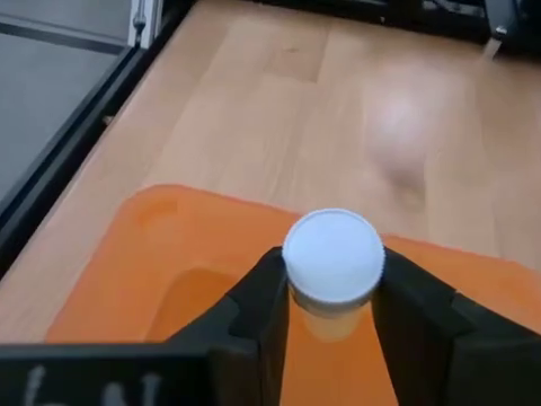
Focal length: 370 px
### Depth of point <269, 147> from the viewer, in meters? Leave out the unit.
0.27

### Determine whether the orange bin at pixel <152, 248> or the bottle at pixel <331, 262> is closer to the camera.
bottle

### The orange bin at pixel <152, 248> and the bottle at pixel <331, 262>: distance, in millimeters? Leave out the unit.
122

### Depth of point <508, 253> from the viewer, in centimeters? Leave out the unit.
22

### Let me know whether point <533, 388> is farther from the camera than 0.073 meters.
nope

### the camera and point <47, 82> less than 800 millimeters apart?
nope

